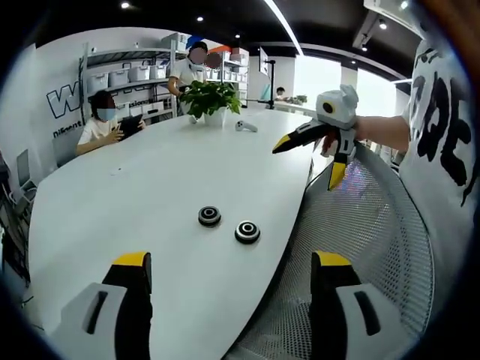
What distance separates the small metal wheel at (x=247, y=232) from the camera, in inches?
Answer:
10.4 in
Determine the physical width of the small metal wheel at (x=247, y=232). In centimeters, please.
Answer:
4.2 cm
